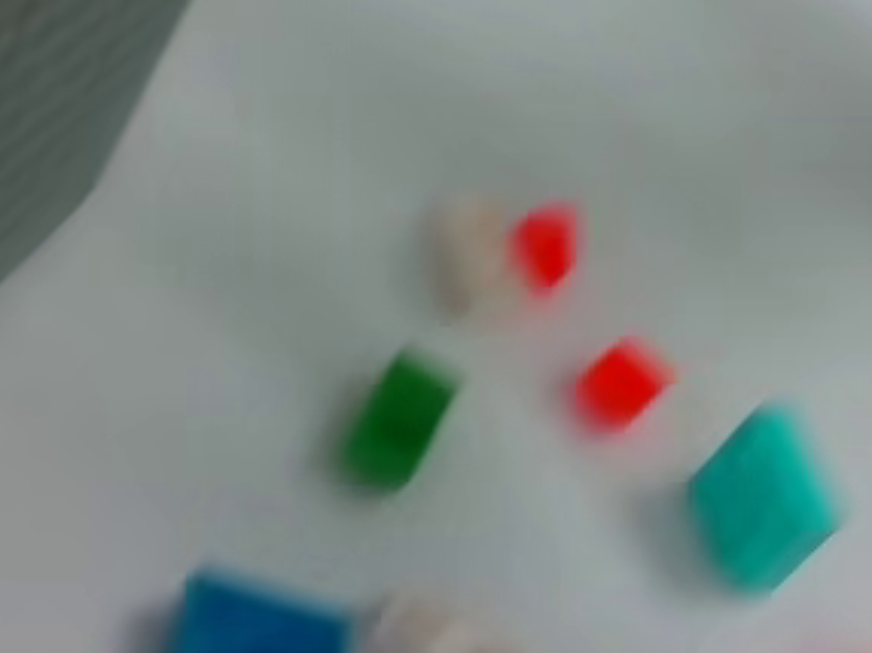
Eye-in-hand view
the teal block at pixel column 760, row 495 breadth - 36 millimetres
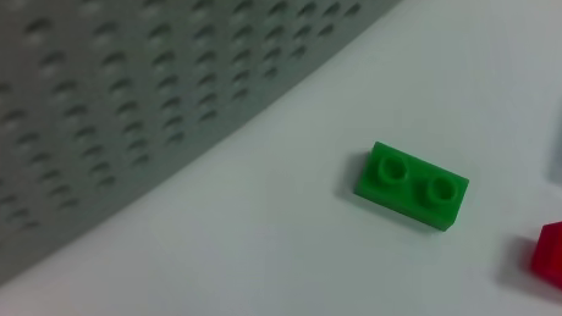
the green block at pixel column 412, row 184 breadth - 18 millimetres
